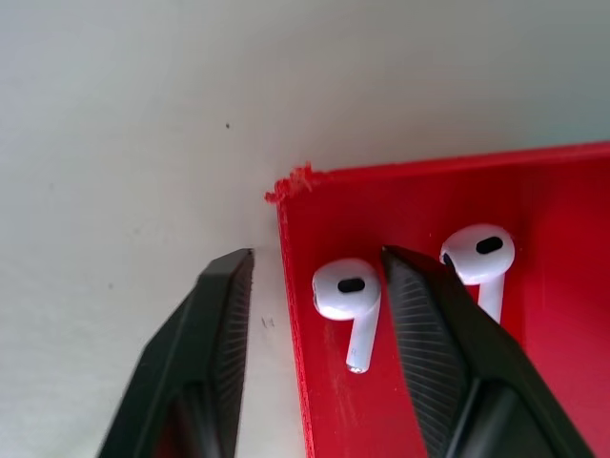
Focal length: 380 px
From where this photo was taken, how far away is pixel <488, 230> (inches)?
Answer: 4 inches
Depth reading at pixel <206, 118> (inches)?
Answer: 4 inches
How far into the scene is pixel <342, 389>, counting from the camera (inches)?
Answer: 4 inches
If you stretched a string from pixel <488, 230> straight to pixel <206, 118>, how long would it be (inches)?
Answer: 3 inches
